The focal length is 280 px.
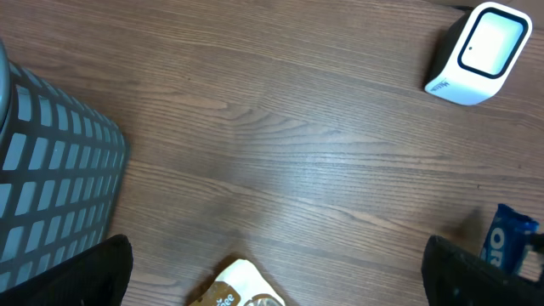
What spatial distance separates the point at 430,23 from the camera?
468mm

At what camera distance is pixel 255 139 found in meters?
0.439

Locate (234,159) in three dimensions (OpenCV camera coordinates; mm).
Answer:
(-62, 9, 435)

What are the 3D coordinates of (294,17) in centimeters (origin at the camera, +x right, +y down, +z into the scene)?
(3.5, -22.6, 45.7)

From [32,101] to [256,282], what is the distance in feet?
1.117

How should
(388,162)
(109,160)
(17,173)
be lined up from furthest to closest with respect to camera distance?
1. (388,162)
2. (109,160)
3. (17,173)

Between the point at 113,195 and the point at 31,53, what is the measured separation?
0.271 metres

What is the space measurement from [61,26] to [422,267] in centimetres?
57.2

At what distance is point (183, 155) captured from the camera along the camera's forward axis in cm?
43.1

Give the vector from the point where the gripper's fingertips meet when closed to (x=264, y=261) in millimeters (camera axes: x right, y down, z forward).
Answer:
(-13, 133, 332)

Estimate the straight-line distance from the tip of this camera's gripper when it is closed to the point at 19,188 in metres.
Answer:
0.213

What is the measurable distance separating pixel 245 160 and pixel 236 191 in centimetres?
5.1

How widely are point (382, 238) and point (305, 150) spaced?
7.30 inches

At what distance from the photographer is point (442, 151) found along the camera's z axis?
0.454 m

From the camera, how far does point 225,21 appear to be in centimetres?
45.0

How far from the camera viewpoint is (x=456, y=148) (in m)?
0.455

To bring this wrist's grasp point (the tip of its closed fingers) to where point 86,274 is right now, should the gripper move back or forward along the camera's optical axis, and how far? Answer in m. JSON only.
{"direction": "back", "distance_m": 0.023}

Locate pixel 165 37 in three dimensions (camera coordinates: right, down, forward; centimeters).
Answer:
(-17.5, -18.7, 44.3)

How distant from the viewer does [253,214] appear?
1.414ft

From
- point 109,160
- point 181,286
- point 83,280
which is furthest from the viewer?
point 181,286

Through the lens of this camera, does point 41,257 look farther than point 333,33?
No

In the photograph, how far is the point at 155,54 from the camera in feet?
1.444

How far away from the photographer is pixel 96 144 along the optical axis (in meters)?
0.298

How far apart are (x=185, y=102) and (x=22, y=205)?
265mm

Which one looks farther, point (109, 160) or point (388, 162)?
point (388, 162)

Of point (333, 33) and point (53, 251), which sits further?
point (333, 33)

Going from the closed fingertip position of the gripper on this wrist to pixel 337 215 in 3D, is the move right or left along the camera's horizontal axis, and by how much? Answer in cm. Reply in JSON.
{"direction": "right", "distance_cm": 10.1}
